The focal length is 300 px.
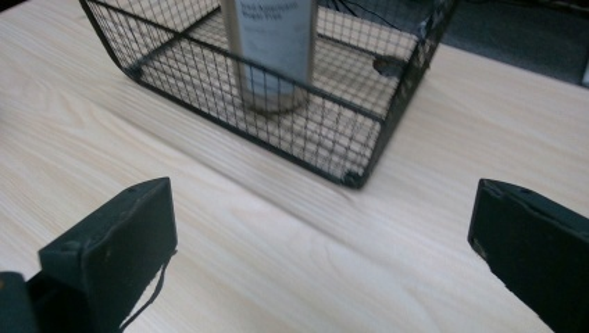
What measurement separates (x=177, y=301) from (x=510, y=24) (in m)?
2.052

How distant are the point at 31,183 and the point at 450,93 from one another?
486 mm

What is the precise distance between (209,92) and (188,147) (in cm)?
8.7

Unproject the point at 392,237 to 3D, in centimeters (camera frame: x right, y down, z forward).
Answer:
(8.9, 6.5, 27.3)

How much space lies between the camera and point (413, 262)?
261mm

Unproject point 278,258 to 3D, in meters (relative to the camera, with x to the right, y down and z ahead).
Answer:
(-0.013, 0.080, 0.262)

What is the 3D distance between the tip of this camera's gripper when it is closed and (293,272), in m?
0.165

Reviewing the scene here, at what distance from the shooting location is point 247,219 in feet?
0.926

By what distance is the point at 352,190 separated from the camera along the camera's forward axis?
0.301 metres

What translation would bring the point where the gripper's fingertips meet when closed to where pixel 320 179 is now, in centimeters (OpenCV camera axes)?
(1.8, 0.7, 19.6)

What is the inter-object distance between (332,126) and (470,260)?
0.616 feet

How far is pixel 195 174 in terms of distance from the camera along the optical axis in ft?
1.018

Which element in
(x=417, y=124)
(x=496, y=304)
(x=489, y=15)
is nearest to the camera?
(x=496, y=304)

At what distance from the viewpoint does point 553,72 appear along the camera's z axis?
1.390m

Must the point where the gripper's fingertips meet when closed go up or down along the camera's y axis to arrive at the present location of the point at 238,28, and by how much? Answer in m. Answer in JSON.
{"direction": "up", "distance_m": 0.135}

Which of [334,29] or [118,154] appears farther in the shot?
[334,29]

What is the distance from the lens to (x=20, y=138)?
0.335 metres

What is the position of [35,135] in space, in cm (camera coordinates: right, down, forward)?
(-29.1, -3.5, 33.8)

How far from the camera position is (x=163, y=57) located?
0.415 meters

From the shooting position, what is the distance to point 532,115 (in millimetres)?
365

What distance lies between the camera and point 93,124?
1.141ft

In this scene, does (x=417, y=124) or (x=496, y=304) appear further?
(x=417, y=124)

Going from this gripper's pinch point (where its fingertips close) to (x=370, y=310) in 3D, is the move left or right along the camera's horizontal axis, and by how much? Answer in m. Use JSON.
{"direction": "right", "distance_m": 0.052}

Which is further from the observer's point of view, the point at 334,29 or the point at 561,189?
the point at 334,29

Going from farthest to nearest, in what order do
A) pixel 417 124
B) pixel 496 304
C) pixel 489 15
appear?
pixel 489 15 > pixel 417 124 > pixel 496 304

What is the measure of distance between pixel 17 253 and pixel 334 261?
0.903ft

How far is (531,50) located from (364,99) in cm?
162.4
